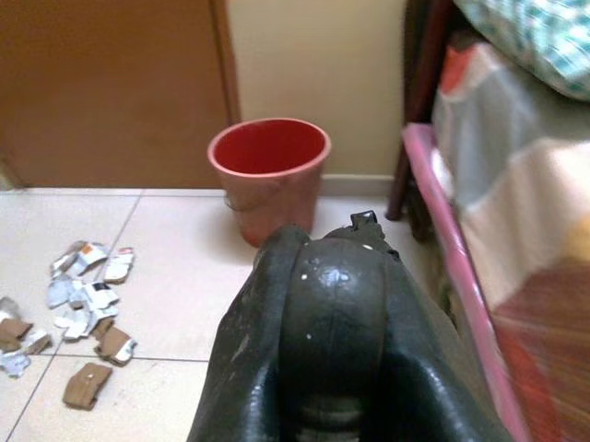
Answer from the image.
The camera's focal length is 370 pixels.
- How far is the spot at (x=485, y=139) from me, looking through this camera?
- About 57.6 cm
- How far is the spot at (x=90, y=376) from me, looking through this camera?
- About 79.0 cm
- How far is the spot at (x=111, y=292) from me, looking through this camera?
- About 93.6 cm
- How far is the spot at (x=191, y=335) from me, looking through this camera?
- About 86.3 cm
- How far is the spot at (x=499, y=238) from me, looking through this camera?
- About 51.2 cm
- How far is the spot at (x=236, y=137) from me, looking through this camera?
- About 99.9 cm
